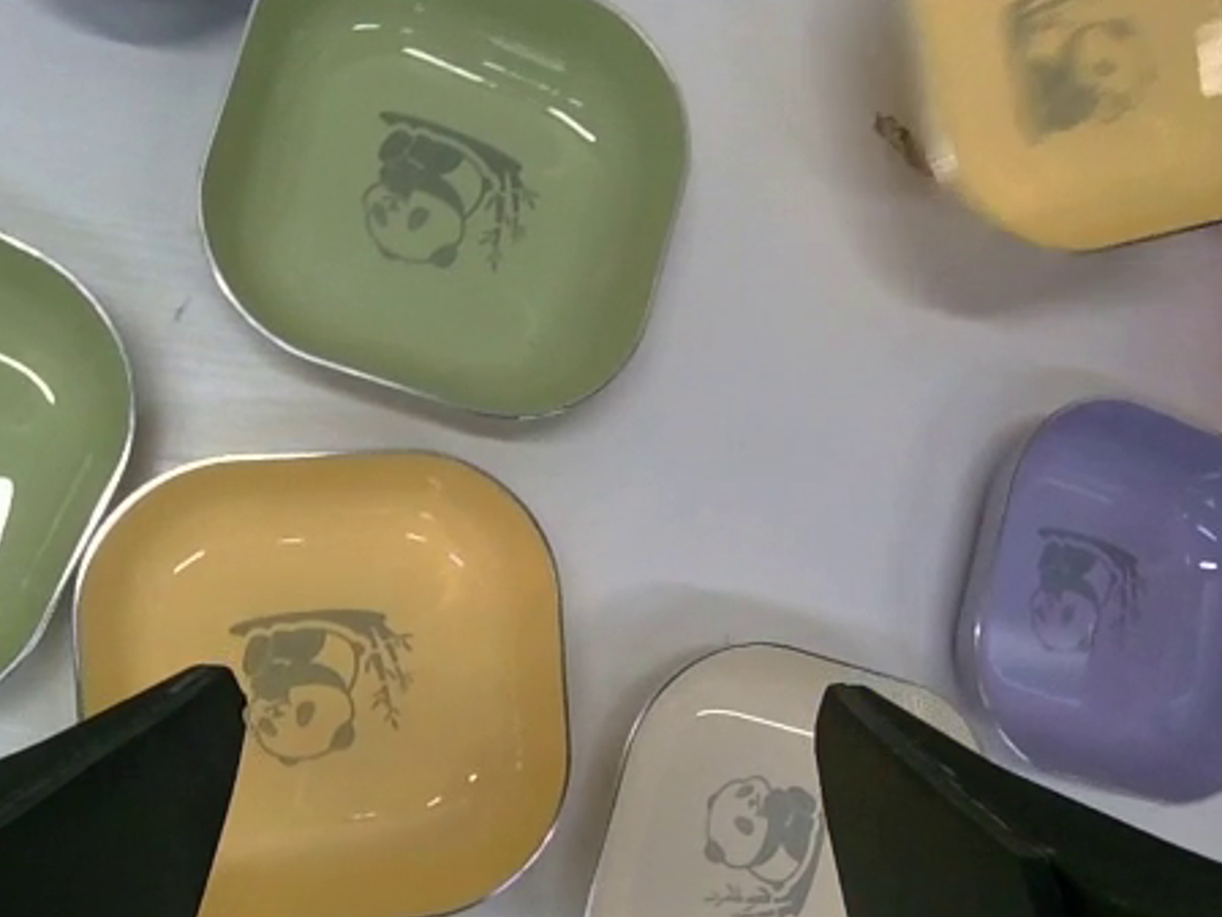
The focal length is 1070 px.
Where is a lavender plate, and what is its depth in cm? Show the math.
Position in the image: (1138, 567)
Edge pixels: (1089, 780), (1178, 423)
Size in the image = sqrt((1178 - 1089)^2 + (780 - 423)^2) = 368 px
Real size: about 14.2 cm
Distance from the camera = focal length * real size / size in the image = 1070 * 14.2 / 368 = 41.3 cm
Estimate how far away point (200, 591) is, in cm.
33.7
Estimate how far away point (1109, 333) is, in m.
0.437
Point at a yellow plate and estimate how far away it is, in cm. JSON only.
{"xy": [1130, 77], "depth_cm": 34.8}
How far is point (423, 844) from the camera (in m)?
0.351
